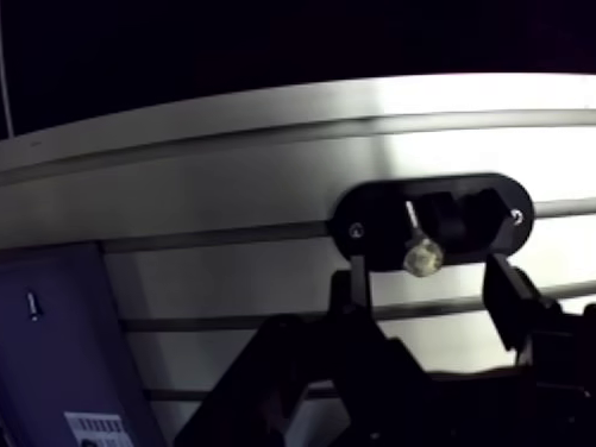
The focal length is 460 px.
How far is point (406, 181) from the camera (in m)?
0.227
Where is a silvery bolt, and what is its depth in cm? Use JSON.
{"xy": [420, 252], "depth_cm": 18.6}
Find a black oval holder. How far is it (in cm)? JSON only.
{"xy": [364, 226], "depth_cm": 22.6}
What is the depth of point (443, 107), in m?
0.220
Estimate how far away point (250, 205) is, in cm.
23.2
